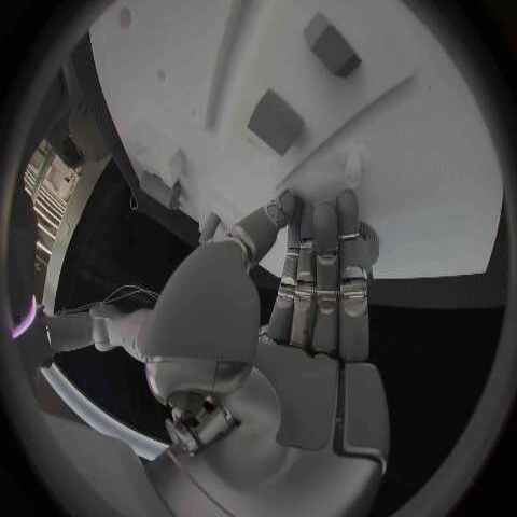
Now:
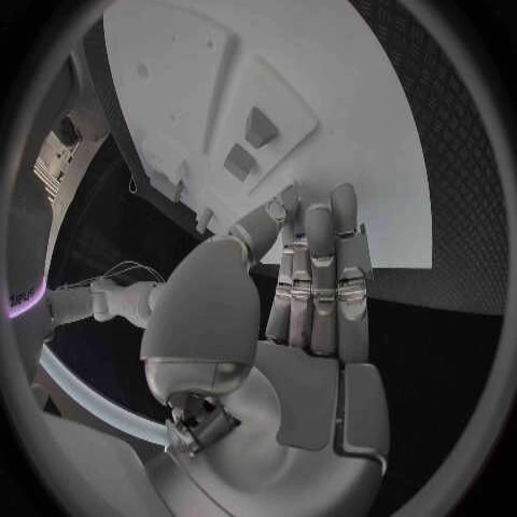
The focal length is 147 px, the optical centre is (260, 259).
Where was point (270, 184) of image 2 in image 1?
[311, 165]
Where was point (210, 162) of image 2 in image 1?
[215, 143]
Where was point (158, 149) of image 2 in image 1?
[146, 138]
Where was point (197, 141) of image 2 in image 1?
[195, 106]
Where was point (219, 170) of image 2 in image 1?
[228, 153]
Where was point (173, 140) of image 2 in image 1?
[164, 120]
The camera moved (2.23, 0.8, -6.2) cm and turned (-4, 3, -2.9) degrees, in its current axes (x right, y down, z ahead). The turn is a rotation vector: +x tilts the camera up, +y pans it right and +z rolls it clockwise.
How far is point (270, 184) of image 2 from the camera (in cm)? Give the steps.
Match in image 1: (311, 165)
Lens distortion: too large to triangulate
Estimated depth ~ 15.1 cm
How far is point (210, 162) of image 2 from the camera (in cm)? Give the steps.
Match in image 1: (215, 143)
Lens distortion: too large to triangulate
Estimated depth ~ 16.1 cm
